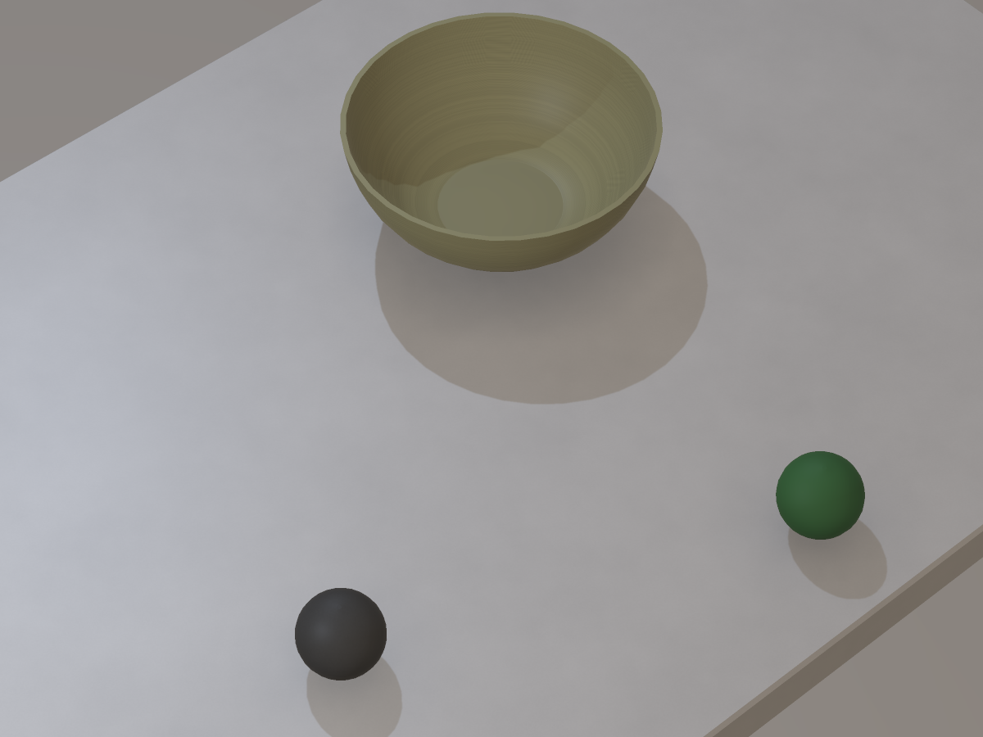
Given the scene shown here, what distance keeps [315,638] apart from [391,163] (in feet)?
1.049

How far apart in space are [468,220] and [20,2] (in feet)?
4.227

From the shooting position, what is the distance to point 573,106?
153.8cm

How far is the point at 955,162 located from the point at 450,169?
276 millimetres

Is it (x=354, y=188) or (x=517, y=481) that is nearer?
(x=517, y=481)

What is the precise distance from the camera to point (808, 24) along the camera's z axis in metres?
1.620

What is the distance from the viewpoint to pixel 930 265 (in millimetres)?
1500

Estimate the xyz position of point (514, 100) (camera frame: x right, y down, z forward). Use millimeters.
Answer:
(12, -146, 1547)

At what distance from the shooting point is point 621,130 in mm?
1516

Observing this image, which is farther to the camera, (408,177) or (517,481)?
(408,177)

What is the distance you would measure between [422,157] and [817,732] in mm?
802

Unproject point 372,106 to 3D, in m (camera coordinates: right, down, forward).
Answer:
(-0.063, -0.139, 1.510)

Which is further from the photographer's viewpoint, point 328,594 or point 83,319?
point 83,319

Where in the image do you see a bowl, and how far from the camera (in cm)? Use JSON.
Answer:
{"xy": [500, 138], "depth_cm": 154.8}

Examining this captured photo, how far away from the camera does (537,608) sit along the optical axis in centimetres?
135.6

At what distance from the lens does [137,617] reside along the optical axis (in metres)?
1.351

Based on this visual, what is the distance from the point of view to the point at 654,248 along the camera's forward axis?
1.507m

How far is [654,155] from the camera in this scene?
145.9 cm
